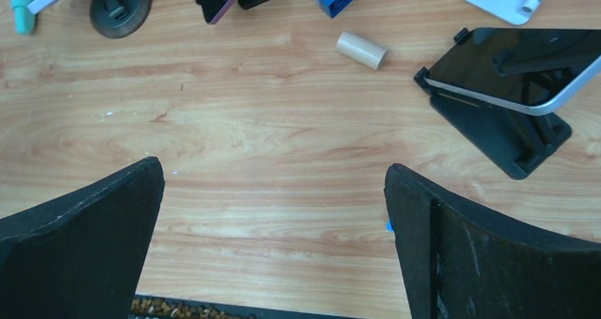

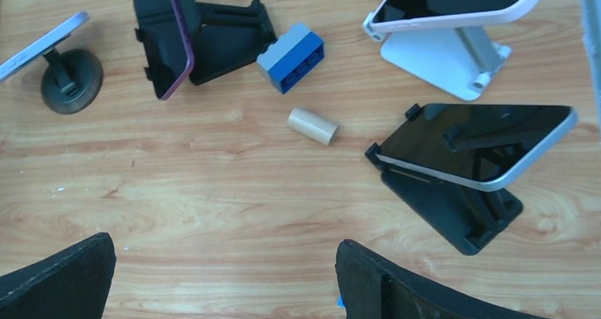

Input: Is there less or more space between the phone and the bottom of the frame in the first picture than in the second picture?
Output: more
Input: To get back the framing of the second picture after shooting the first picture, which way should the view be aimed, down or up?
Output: up
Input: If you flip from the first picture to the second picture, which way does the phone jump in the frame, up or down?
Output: down
